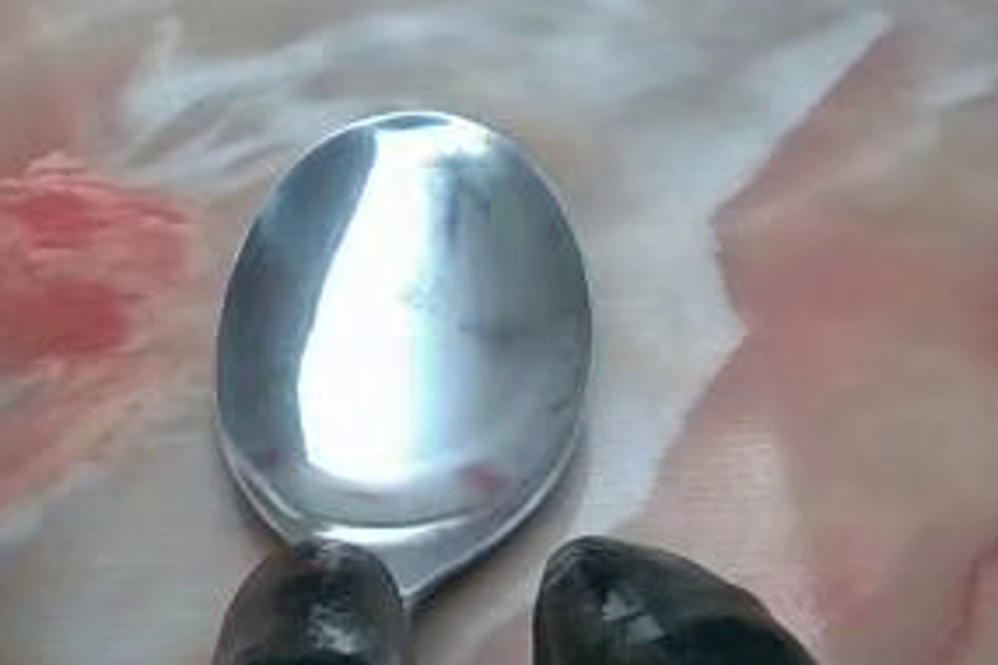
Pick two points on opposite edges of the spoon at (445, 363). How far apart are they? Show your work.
Actual size ~ 4.4 cm
Edges: (235, 258), (583, 432)
Size in pixels = sqrt((583 - 235)**2 + (432 - 258)**2) = 389 px
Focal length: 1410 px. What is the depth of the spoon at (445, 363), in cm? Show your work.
Depth = focal length * actual size / size in pixels = 1410 * 4.4 / 389 = 15.9 cm
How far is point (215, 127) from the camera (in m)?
0.198
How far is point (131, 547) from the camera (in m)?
0.147
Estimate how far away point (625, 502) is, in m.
0.144
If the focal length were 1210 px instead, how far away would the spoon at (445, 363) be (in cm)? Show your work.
Depth = focal length * actual size / size in pixels = 1210 * 4.4 / 389 = 13.7 cm
